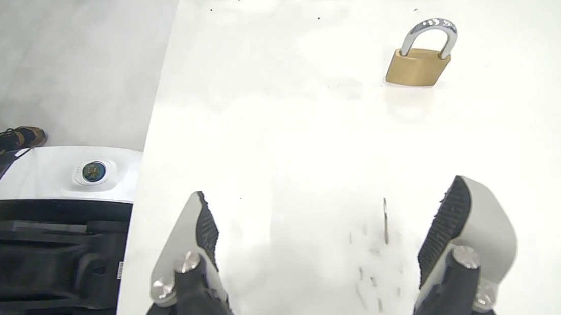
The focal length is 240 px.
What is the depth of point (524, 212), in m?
0.180
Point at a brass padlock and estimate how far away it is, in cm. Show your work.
Pixel: (411, 66)
Edge pixels: (411, 85), (435, 18)
Size in pixels = sqrt((435 - 411)^2 + (85 - 18)^2) = 71 px
Actual size: about 5.7 cm
Distance = focal length * actual size / size in pixels = 240 * 5.7 / 71 = 19.3 cm
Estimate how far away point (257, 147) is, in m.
0.208
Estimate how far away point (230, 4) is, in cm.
26.4
